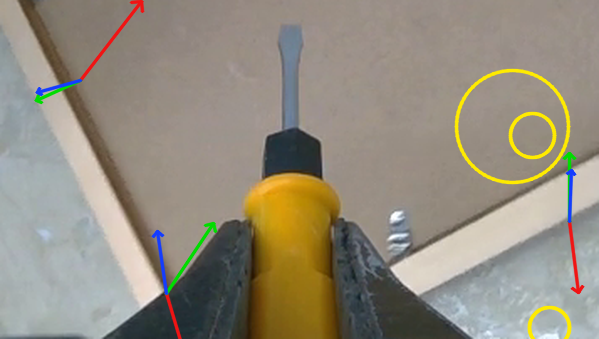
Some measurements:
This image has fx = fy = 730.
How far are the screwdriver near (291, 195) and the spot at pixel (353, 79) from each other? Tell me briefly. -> Roughly 165 mm.
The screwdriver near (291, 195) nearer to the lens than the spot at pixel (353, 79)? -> yep
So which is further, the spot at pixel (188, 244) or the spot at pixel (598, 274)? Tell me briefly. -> The farther one is the spot at pixel (188, 244).
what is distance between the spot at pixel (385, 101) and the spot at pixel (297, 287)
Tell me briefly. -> I'd say 184 mm.
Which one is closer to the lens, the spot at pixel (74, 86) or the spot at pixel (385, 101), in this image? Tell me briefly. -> Going with the spot at pixel (385, 101).
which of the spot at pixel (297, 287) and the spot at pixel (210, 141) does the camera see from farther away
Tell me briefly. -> the spot at pixel (210, 141)
